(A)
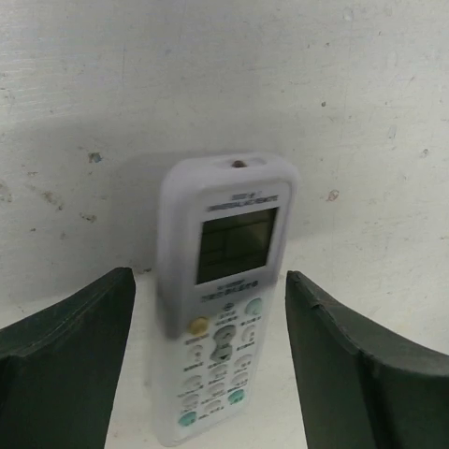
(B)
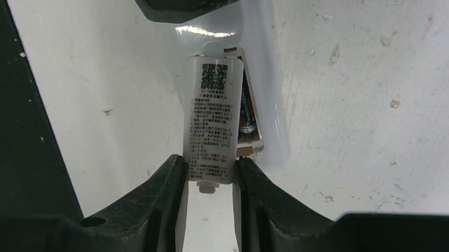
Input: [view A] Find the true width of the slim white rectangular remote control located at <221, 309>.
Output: 1.8 inches.
